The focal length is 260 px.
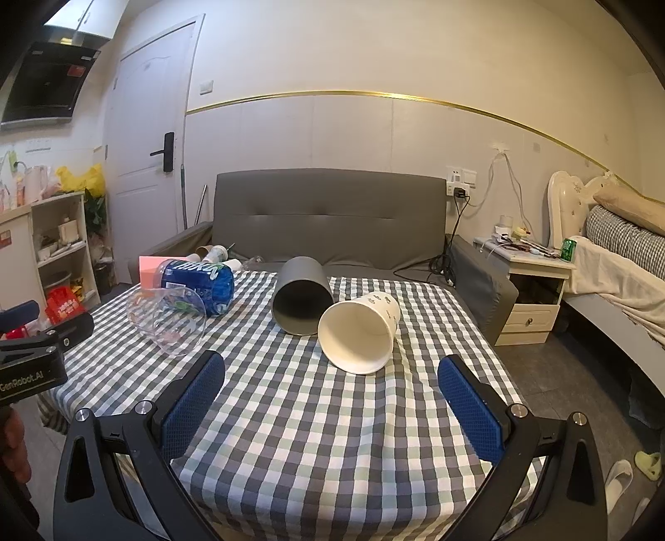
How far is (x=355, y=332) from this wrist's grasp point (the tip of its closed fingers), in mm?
112

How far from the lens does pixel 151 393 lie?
6.90 inches

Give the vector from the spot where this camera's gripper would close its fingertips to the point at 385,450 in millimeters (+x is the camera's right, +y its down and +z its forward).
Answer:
(36, 85, 22)

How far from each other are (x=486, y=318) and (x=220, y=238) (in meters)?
1.25

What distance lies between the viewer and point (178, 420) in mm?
61

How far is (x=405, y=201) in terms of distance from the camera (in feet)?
3.68

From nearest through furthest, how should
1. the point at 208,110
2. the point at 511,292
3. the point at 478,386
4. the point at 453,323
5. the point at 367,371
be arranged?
the point at 478,386, the point at 367,371, the point at 453,323, the point at 511,292, the point at 208,110

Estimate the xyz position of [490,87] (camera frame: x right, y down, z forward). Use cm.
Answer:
(89.2, -109.0, 93.3)

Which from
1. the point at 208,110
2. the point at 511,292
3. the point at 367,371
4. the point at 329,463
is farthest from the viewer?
the point at 208,110

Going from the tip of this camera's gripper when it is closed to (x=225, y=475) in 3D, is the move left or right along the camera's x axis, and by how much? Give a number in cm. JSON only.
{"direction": "left", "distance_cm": 7.2}

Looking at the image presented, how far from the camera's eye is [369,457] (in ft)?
0.47

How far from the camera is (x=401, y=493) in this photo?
11.6 cm

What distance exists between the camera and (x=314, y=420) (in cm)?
18.0

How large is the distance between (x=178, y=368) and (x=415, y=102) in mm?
1422

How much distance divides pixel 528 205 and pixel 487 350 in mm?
1403

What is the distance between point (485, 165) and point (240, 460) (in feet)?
4.95

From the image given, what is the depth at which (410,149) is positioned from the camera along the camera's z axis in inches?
44.60

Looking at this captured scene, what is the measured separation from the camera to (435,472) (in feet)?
0.42

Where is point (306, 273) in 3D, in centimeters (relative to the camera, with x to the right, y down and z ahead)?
(-3.0, -0.8, 28.9)

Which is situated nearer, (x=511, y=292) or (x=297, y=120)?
(x=511, y=292)

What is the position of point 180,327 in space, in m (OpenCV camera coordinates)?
(-0.197, 0.061, 0.285)

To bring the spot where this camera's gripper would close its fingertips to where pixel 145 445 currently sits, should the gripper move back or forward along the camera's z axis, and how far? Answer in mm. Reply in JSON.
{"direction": "back", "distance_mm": 86}

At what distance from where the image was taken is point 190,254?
1095mm

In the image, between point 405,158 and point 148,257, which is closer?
point 148,257

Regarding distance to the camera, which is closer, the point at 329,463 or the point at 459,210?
the point at 329,463

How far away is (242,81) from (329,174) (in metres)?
0.80

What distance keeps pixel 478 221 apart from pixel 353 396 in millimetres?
1340
